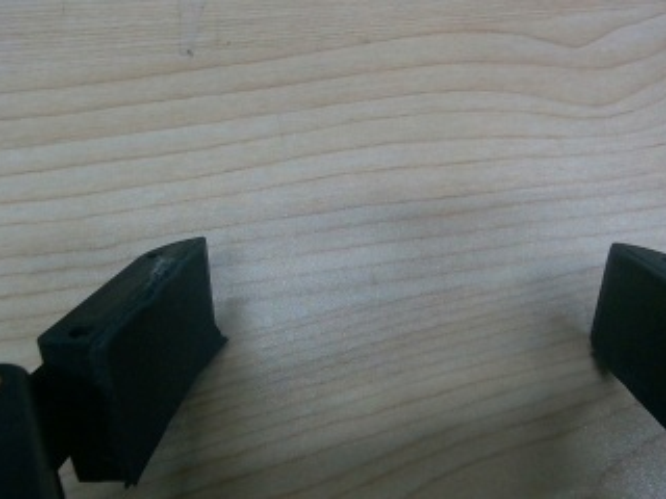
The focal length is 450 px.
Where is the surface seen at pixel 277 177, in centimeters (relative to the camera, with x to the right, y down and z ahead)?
(-1.4, -1.8, 11.6)

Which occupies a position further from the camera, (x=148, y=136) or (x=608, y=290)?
(x=148, y=136)

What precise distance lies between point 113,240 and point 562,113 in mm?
123

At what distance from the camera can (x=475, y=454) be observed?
0.282ft

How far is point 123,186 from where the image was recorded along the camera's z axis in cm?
11.7

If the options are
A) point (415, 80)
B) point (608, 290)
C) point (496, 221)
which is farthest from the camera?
point (415, 80)

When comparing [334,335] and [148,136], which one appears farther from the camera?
[148,136]

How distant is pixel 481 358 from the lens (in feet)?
0.308

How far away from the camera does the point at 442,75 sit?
130mm

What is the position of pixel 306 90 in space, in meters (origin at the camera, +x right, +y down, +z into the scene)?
(-0.007, -0.045, 0.129)

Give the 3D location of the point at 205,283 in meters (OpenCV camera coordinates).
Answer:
(-0.023, 0.006, 0.085)

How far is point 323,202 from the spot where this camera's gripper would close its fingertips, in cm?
2.7

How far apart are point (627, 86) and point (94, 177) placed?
15.0cm

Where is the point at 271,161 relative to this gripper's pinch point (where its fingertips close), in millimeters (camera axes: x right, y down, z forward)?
(-33, -30, 7)

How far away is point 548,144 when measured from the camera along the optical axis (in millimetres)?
117

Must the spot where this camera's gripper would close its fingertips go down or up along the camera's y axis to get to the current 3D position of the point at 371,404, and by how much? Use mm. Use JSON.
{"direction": "down", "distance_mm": 25}

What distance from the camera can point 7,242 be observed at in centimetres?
11.1

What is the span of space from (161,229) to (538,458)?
9.6cm

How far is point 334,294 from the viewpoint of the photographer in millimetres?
102

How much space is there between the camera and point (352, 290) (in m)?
0.102

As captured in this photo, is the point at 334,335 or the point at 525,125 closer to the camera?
the point at 334,335

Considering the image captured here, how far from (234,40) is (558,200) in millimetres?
105

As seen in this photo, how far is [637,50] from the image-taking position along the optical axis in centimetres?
13.2

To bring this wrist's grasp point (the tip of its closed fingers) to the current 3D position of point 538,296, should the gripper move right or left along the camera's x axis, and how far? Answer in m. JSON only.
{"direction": "right", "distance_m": 0.029}

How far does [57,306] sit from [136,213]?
0.089 feet

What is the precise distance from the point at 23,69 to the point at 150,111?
43mm

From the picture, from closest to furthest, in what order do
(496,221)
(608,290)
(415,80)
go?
(608,290), (496,221), (415,80)
